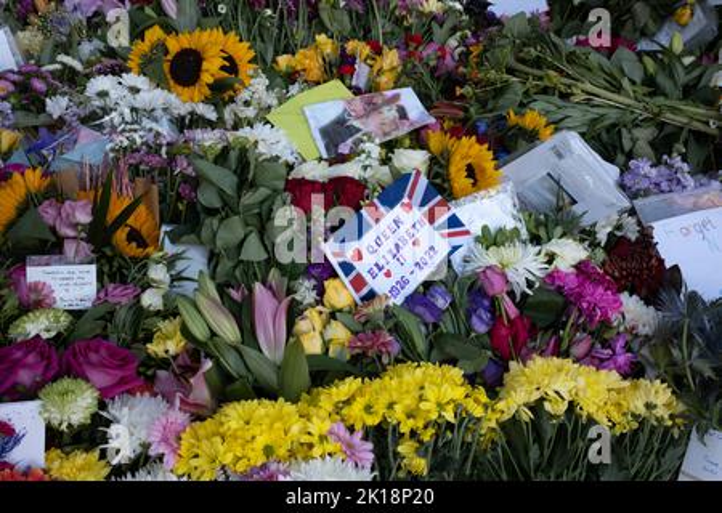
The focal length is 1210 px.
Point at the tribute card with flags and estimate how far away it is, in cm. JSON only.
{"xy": [397, 241], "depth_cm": 165.1}
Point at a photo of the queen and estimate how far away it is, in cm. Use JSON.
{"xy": [365, 121], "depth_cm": 194.4}
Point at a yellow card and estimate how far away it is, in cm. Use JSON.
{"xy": [299, 119], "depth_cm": 193.6}
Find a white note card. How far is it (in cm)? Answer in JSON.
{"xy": [68, 284], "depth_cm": 162.2}
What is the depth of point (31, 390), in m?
1.48
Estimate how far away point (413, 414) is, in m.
1.39
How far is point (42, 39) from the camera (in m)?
2.17
